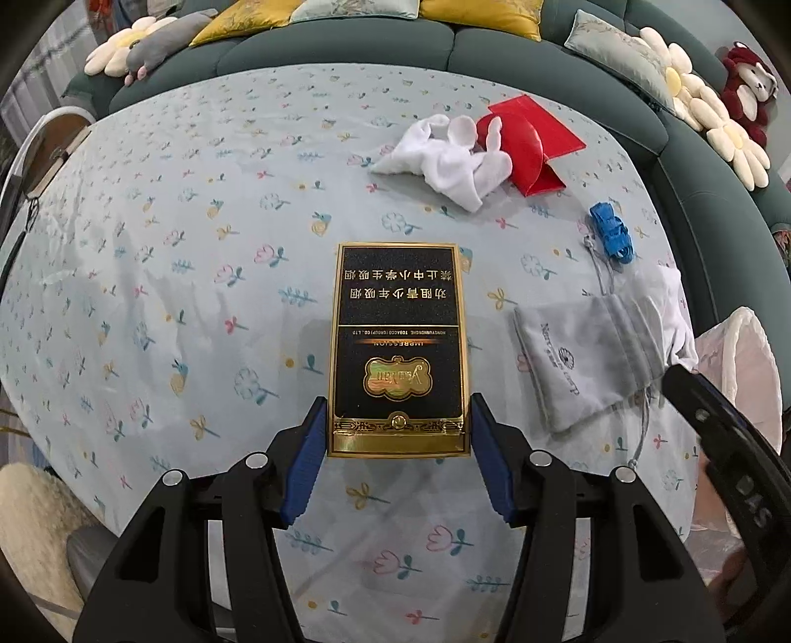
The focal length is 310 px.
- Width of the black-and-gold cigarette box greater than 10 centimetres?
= No.
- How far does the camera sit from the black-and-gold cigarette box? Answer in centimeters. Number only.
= 12
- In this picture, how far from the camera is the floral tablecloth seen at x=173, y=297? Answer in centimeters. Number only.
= 17
